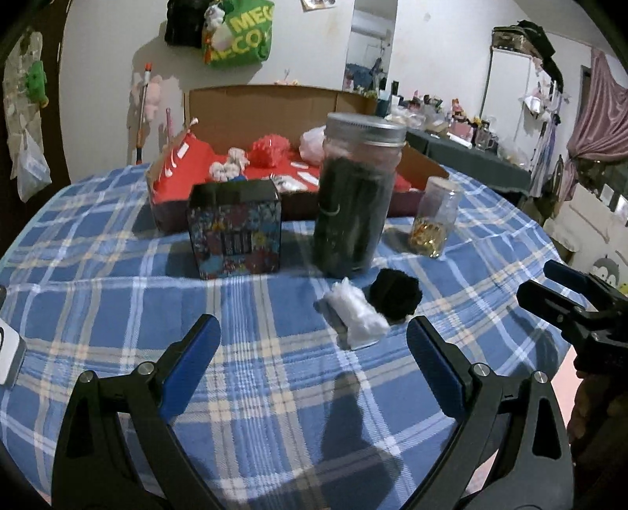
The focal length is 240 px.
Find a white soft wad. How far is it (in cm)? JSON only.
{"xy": [359, 316], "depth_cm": 15.0}
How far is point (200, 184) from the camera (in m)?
0.172
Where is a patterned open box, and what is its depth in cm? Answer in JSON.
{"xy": [236, 230], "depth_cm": 16.6}
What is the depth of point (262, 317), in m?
0.164
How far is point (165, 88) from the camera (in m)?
0.872
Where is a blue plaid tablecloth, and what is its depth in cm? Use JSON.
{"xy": [255, 314], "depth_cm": 16.5}
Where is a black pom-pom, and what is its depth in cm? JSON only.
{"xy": [395, 294], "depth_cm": 16.2}
